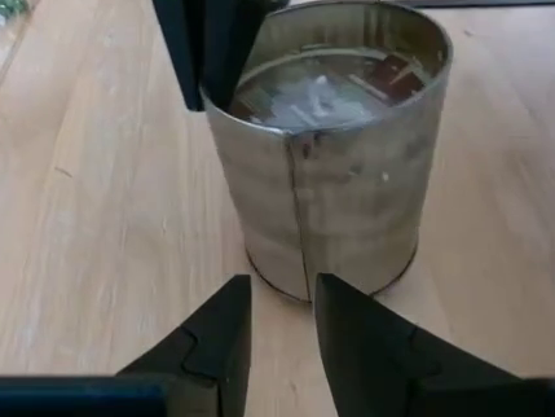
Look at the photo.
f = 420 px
Estimate the distance between the camera and pixel <272, 390>. Use inches.
Answer: 6.3 in.
What depth does the camera see pixel <378, 231> at (inches)?
Answer: 5.6 in.
Estimate how far from the lens pixel <549, 372> is. Use inches.
Answer: 6.8 in.
Guess how far pixel <291, 87> is from the lens. Use inches.
Answer: 5.9 in.
